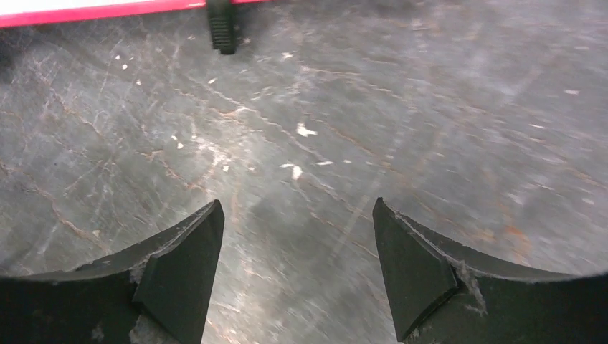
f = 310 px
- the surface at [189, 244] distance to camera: 0.102 meters
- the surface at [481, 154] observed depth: 0.178 meters
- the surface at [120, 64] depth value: 0.189 meters
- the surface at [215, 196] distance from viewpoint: 0.185 meters
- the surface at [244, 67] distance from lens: 0.186 meters
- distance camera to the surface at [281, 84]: 0.184 meters
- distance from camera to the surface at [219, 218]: 0.140 meters
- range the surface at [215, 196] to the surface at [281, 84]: 0.078 meters
